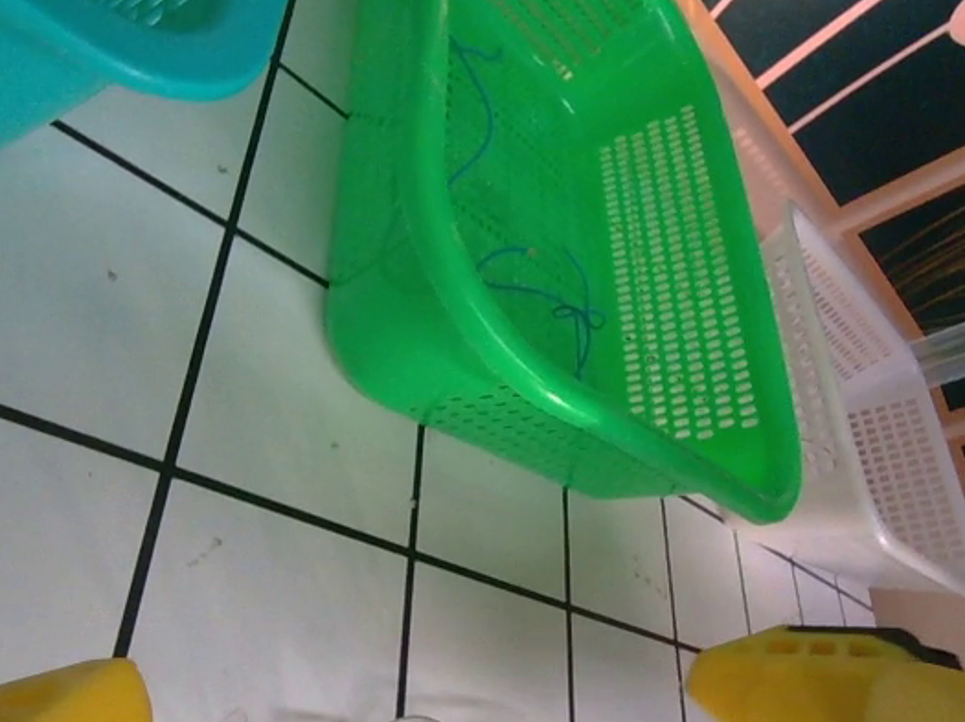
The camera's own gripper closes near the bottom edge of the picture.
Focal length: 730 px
Determine the axial distance between the fingertips and the teal basket @ (x=6, y=59). (in cm) Roughly is fine. Digits only.
10
remaining end effector advance to the green basket @ (x=548, y=291)? (in cm) Roughly is fine. Digits only.
35
Along the approach direction, how far must the gripper still advance to reach the white basket @ (x=855, y=496)? (in cm) Roughly is fine. Digits only.
29
Give me the side offset to the green basket @ (x=548, y=291), measured from the fingertips. (in cm) Roughly is fine.
right by 3
Would you say the white basket @ (x=855, y=496) is left or right of the gripper?
right
From the hand camera, give the teal basket @ (x=6, y=59)'s vertical offset from the gripper centerline. (in cm) Roughly is fine.
up by 8
